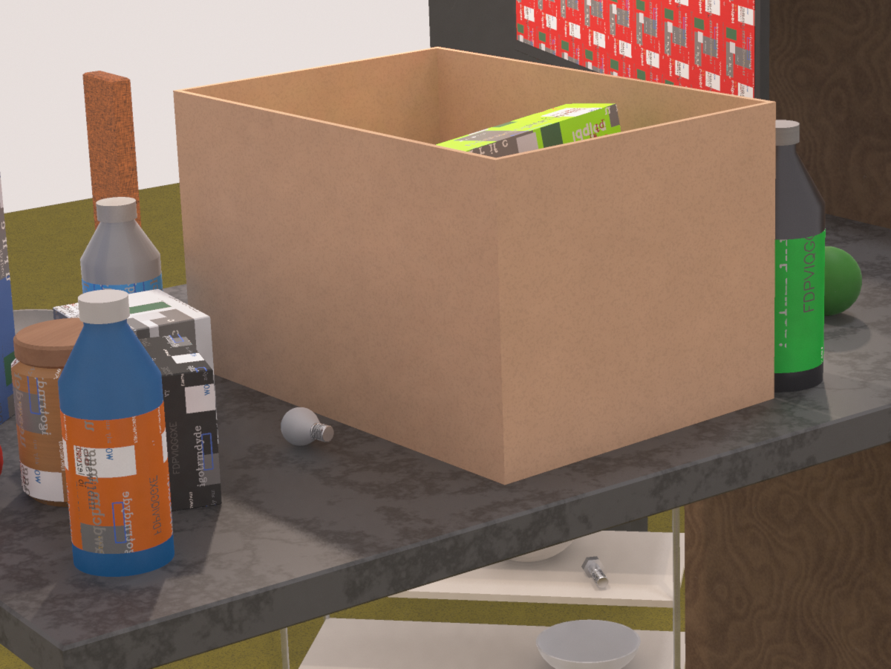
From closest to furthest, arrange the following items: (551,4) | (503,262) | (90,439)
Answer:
(90,439), (503,262), (551,4)

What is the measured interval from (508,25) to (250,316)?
6.570 feet

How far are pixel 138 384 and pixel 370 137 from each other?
285mm

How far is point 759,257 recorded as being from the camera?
5.306ft

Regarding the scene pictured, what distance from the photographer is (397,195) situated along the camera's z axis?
152.9cm

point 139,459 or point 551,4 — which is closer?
point 139,459

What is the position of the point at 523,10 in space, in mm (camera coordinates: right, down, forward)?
(77, -322, 2250)

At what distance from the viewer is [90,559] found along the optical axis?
137.3 cm

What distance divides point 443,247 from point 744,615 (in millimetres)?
1038

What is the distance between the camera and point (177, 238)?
618.0 centimetres

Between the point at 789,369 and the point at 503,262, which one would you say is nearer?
the point at 503,262

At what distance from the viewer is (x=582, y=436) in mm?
1540

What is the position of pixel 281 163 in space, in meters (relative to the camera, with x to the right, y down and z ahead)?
(-0.118, -0.123, 1.631)

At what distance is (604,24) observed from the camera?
6.731 feet

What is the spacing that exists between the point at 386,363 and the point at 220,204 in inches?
8.51

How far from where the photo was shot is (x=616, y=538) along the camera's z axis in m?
3.12

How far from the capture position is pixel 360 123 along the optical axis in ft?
6.04
